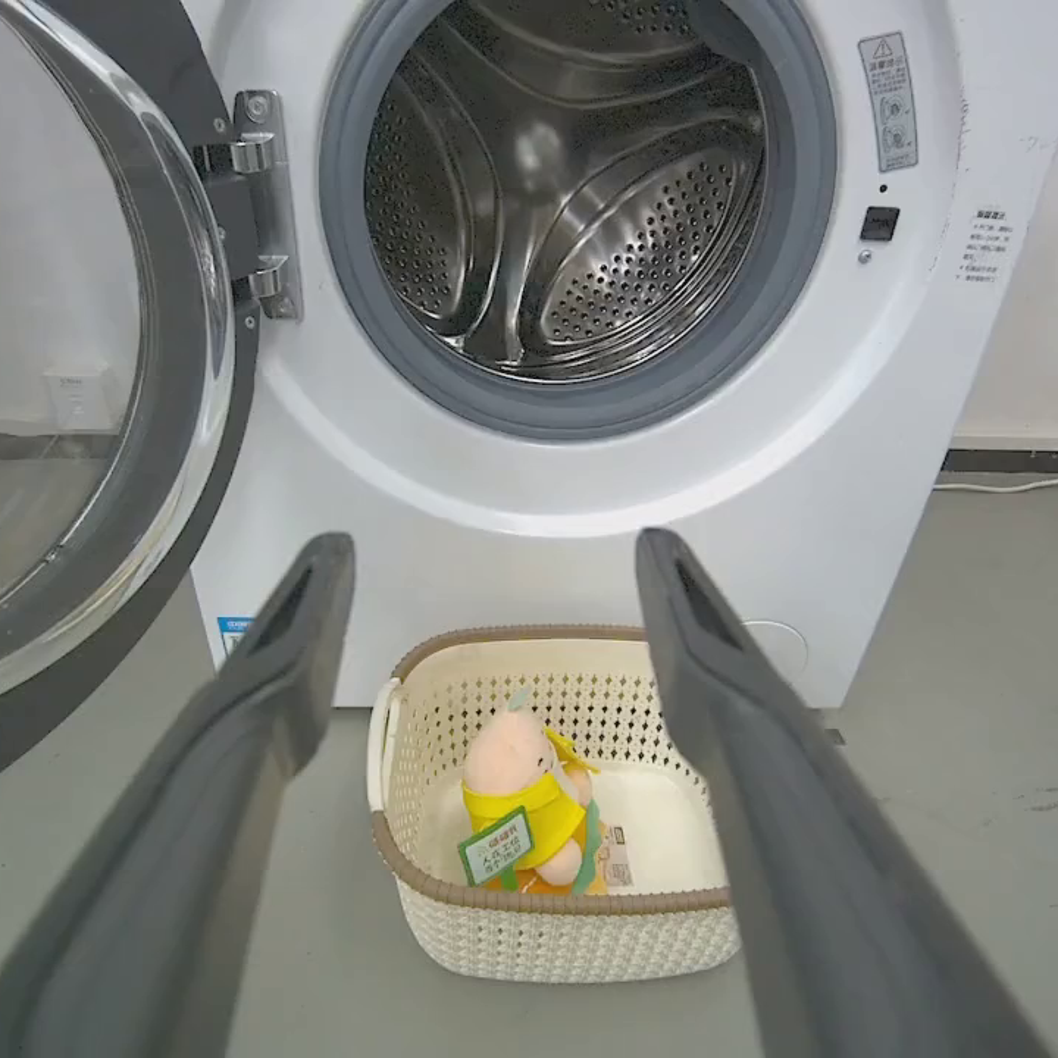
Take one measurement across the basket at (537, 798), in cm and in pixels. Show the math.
Physical size ≈ 26.0 cm
Edges: (503, 629), (575, 981)
Size in pixels = √((575 - 503)² + (981 - 629)²) = 359 px
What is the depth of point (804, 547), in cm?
60.2
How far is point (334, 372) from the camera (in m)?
0.531
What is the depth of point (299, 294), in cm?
49.9
